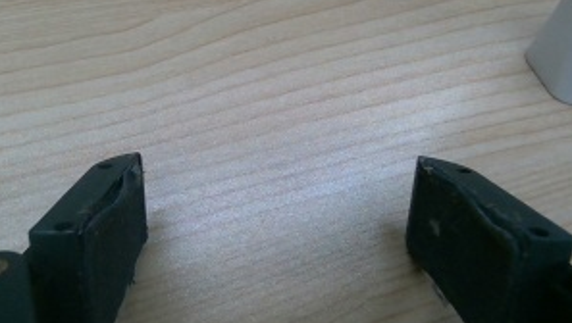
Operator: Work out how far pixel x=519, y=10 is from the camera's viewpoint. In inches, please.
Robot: It's 6.2 in away.
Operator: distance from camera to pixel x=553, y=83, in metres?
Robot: Its depth is about 0.138 m.
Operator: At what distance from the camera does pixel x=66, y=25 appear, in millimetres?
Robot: It's 133 mm away.
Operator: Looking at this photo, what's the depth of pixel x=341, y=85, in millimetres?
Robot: Maybe 133 mm.
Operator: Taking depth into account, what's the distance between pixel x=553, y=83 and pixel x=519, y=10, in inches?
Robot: I get 1.4 in.
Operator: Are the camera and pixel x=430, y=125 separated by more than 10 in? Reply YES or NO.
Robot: NO
